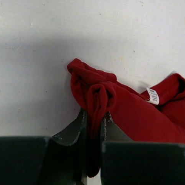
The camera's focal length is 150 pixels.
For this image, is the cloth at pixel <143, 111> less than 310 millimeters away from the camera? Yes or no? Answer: yes
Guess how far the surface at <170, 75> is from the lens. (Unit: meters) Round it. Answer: 0.25 meters.
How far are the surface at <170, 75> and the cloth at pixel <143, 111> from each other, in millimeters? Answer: Somewhere around 116 millimeters.
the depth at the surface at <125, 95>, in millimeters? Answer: The depth is 167 millimeters.
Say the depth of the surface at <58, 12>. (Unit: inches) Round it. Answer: It's 5 inches away.
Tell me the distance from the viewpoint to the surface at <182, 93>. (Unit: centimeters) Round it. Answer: The surface at <182, 93> sits about 24 centimeters away.
